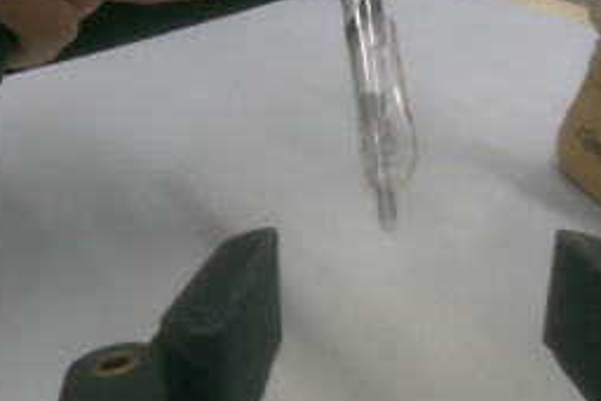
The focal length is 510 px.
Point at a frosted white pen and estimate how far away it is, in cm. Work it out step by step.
Location: (388, 139)
Endpoints: (356, 90), (402, 83)
Span in pixels = √((402 - 356)² + (90 - 83)²) = 47 px
True span ≈ 1.3 cm
Depth = focal length · true span / span in pixels = 510 · 1.3 / 47 = 14.1 cm
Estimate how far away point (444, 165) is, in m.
0.295
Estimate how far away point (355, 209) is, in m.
0.267
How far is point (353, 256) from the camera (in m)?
0.241
